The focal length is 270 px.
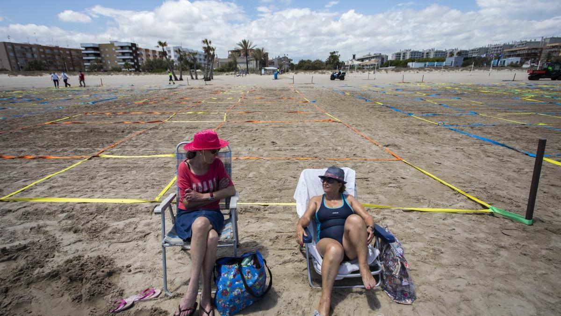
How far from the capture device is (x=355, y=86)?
25641mm

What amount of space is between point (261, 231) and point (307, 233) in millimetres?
988

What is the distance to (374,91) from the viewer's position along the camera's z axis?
2019 centimetres

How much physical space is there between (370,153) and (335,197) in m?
3.64

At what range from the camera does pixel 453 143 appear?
22.1ft

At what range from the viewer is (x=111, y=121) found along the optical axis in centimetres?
959

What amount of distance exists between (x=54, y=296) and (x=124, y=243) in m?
0.78

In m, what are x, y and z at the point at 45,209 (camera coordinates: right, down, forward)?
(-3.29, 0.71, 3.73)

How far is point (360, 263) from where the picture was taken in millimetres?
2301

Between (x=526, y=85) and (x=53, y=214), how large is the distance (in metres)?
32.7

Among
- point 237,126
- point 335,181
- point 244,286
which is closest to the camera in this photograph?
point 244,286

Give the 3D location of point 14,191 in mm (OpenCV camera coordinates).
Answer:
(-4220, 527, 4242)

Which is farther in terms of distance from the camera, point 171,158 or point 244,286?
point 171,158

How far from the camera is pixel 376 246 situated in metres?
2.57

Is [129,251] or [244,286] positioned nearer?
[244,286]

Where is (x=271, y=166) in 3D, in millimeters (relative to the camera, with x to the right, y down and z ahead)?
(-172, 176, 5305)

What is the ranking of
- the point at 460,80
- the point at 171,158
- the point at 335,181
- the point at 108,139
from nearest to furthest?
the point at 335,181, the point at 171,158, the point at 108,139, the point at 460,80

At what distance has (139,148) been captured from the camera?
6477 millimetres

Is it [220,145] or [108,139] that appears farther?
[108,139]

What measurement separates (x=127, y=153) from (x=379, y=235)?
19.0ft

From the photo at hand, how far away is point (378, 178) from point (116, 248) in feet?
13.2

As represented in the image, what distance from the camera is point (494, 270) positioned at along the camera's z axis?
2572mm

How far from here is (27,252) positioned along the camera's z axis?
2875 mm
